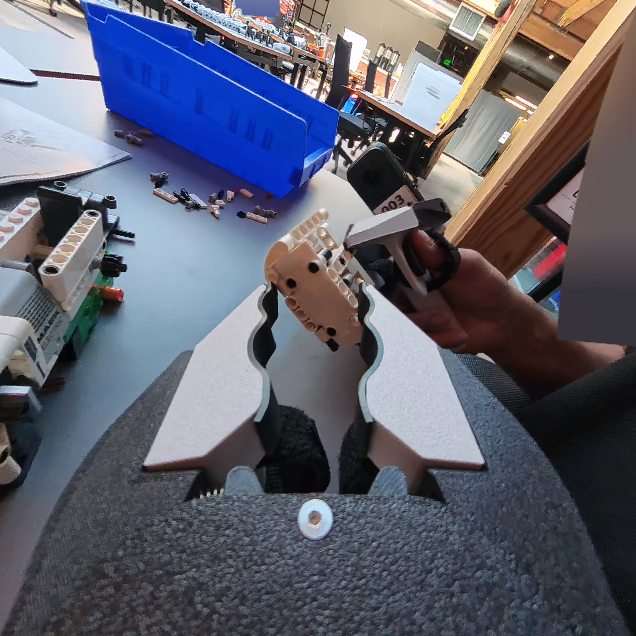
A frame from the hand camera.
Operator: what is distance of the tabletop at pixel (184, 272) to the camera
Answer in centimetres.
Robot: approximately 24.2 cm
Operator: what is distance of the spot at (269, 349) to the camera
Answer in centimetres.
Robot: approximately 11.2 cm
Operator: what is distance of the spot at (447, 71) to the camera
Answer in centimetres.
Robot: approximately 493.9 cm
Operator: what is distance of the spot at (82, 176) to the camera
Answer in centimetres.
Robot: approximately 27.9 cm
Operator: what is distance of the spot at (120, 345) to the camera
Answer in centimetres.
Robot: approximately 17.9 cm
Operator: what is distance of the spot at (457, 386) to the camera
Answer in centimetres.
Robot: approximately 8.1 cm
